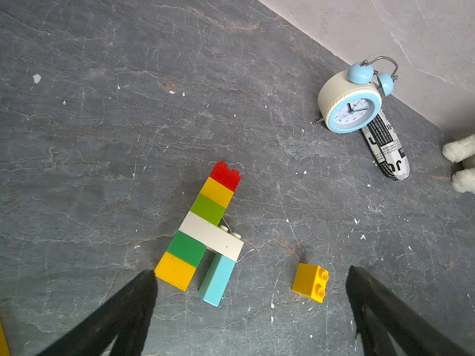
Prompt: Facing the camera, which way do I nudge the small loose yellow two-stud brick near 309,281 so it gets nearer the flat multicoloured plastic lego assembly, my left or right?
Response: right

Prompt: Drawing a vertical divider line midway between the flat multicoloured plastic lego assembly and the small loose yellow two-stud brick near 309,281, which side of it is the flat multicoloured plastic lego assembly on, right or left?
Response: left

